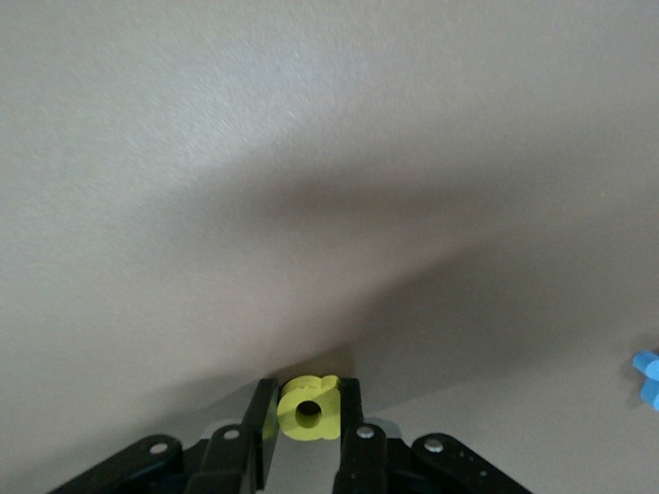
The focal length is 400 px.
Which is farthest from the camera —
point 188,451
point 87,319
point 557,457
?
point 557,457

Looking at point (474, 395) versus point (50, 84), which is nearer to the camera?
point (50, 84)

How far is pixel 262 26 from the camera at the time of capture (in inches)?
5.04

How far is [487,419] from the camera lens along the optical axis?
0.544 ft

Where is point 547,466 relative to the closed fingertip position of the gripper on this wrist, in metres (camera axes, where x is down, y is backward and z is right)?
(0.032, -0.009, 0.104)

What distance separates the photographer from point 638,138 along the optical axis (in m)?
0.14

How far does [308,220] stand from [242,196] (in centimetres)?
2.5

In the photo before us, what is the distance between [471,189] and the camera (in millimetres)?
143

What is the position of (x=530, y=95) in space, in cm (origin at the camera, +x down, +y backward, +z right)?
(-5.4, -13.7, 6.9)

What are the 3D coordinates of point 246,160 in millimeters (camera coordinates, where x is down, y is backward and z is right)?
(-32, -137, -30)

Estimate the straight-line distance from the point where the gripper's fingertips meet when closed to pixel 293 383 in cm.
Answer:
1.9

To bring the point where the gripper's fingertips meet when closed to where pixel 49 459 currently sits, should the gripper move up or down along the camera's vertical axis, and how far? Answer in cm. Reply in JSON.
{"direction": "down", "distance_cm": 2.2}

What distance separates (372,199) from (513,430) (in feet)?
0.38

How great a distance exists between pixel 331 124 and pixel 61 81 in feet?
0.29

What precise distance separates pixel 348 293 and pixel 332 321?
0.01m

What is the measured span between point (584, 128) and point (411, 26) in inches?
2.80

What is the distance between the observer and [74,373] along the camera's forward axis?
15.2cm

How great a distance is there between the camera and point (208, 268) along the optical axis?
0.14m

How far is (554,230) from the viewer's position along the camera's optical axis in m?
0.15

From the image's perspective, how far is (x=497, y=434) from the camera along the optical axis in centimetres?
16.8

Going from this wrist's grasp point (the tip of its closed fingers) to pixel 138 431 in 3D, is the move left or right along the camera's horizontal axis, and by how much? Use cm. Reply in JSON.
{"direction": "left", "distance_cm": 6.8}

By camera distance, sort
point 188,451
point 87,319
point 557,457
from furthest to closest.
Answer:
point 557,457
point 87,319
point 188,451

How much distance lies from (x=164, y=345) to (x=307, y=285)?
0.195 ft

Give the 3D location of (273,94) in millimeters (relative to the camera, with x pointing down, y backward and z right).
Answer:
(-53, -133, -20)

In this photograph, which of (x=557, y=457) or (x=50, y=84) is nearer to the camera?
(x=50, y=84)

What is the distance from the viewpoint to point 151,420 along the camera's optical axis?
0.16m
